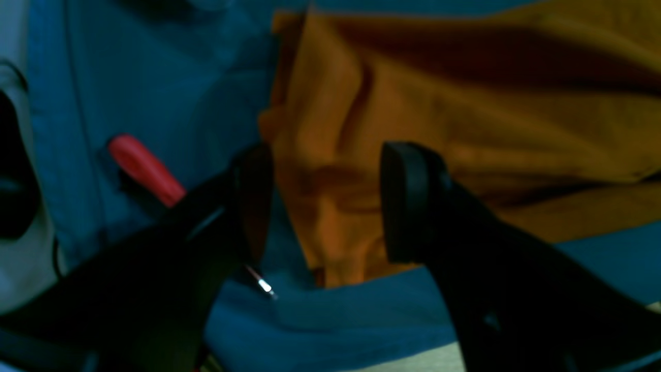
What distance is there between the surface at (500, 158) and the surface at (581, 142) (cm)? 4.8
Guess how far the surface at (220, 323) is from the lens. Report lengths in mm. 193
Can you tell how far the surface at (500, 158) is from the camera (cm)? 16.4
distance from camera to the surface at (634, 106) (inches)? 6.2
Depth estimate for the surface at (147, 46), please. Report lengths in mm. 174
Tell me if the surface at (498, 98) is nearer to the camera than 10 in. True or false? true
